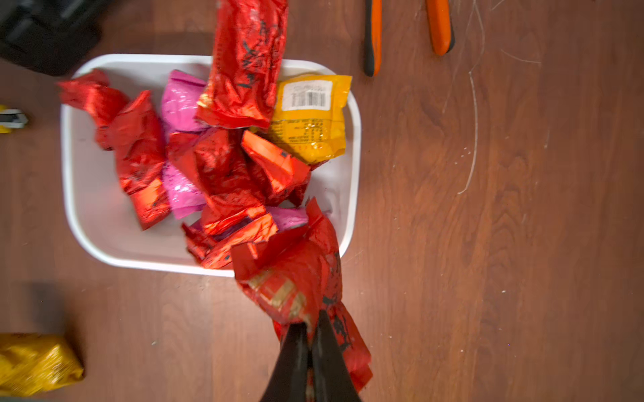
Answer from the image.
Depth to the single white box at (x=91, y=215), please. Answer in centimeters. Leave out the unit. 20.5
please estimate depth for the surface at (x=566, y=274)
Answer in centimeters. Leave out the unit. 24.3
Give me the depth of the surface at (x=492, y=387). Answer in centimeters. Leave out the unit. 25.8
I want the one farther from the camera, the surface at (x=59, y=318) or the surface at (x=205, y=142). surface at (x=59, y=318)
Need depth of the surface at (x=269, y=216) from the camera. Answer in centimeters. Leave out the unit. 17.2
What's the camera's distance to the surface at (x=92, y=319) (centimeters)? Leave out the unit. 26.6
